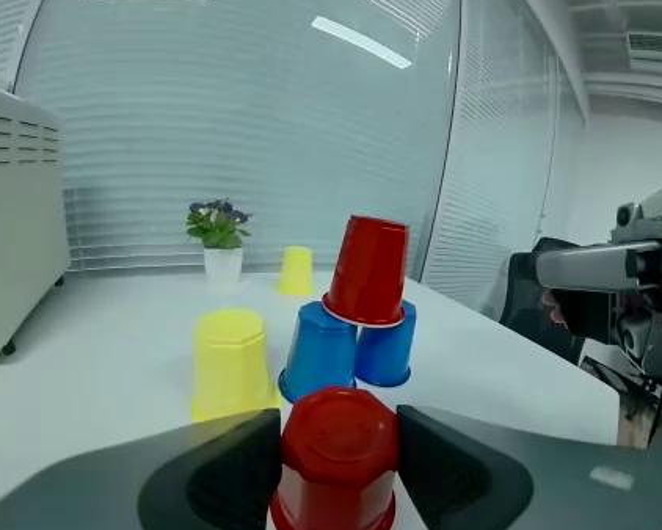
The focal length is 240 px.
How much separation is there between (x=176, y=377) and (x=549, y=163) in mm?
1950

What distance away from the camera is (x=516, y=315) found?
38.07 inches

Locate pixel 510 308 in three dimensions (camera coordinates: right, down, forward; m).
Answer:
(0.908, 0.200, 0.999)

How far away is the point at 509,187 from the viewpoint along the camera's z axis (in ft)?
3.060

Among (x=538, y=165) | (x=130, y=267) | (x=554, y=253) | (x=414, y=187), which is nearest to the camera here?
(x=554, y=253)

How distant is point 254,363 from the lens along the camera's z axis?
141 millimetres

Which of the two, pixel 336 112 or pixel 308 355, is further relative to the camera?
pixel 336 112

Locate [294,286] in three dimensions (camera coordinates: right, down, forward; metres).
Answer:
(-0.064, 0.036, 0.408)

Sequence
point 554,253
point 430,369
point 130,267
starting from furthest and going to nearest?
point 130,267 > point 430,369 > point 554,253

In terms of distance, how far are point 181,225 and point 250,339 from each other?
407 mm

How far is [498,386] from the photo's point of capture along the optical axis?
216 mm

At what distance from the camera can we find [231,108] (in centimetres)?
41.6

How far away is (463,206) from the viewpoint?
80.0 centimetres

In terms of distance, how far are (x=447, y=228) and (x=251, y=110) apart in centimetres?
70.0

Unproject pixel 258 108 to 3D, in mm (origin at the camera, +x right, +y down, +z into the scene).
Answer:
(-150, -321, 438)

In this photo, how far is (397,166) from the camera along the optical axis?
0.629m

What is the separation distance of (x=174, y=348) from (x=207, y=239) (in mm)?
197

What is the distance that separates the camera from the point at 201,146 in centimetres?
41.3

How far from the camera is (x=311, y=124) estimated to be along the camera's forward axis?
0.497 meters

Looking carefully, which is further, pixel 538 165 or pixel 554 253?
pixel 538 165

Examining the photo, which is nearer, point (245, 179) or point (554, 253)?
point (554, 253)

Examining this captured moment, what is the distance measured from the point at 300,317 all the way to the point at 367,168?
0.520m

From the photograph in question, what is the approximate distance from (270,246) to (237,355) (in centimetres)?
42.1
